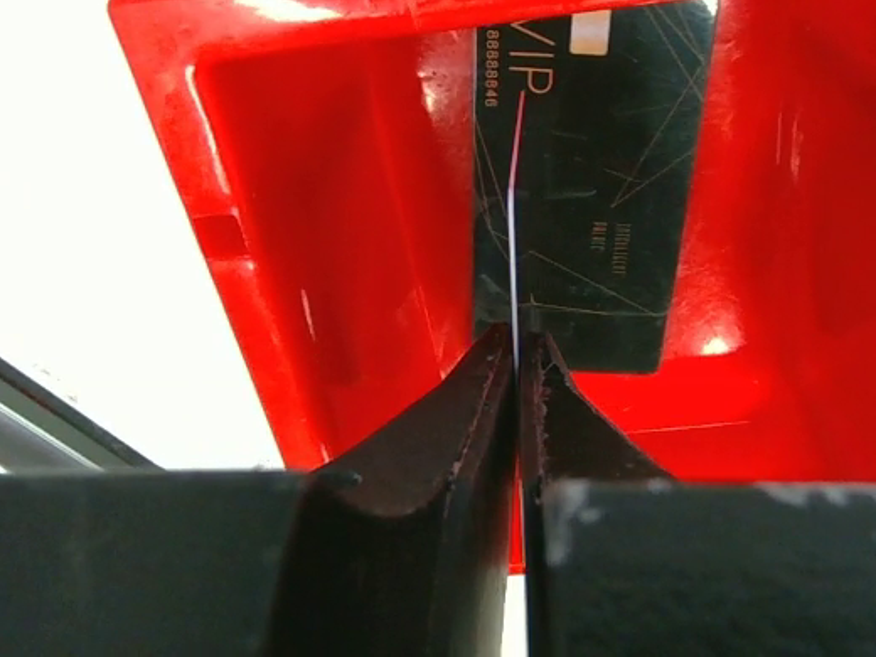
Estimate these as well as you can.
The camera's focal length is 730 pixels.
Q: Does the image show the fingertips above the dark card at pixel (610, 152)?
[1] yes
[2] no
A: [2] no
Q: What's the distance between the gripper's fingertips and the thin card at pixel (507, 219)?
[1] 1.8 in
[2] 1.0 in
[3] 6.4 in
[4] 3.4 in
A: [1] 1.8 in
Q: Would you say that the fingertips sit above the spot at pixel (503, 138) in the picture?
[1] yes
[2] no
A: [2] no
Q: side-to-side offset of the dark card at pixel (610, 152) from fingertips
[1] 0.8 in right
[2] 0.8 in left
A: [1] 0.8 in right
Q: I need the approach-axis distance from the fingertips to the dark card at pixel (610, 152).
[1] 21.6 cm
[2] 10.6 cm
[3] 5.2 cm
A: [3] 5.2 cm
